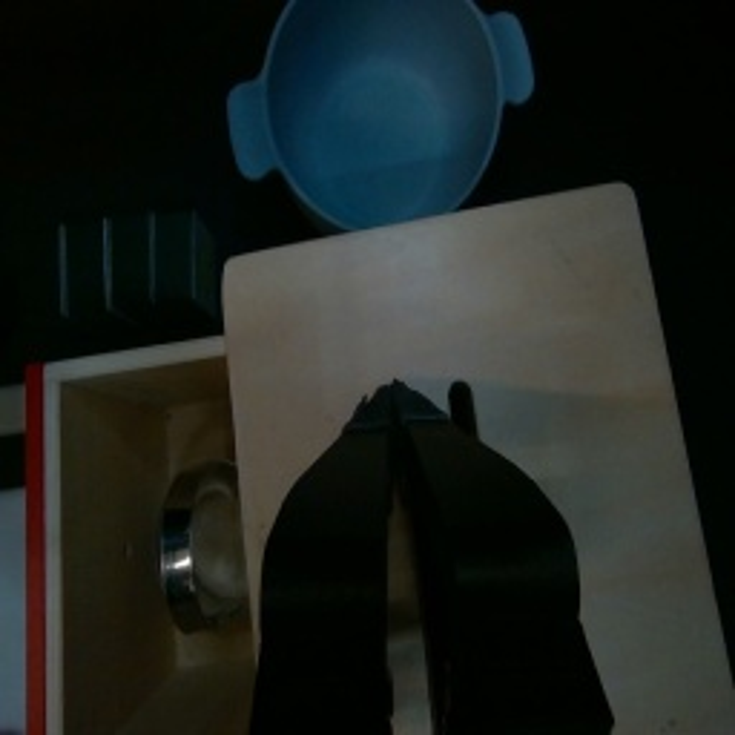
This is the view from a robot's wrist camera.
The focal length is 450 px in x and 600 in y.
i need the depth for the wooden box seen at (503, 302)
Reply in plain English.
That's 12.3 centimetres.
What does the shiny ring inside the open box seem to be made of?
It seems to be made of metal.
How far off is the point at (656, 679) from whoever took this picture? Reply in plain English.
The camera is 11.6 centimetres from the point at (656, 679).
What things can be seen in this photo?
There is a blue two-handled pot or bowl, an open box with a shiny ring inside, a flat pale board, some dark blocky shapes and a black gripper.
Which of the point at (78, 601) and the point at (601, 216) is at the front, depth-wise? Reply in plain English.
The point at (601, 216) is the nearer one.
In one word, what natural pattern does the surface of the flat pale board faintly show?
Grain
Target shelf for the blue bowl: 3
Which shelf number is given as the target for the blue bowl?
Shelf 3
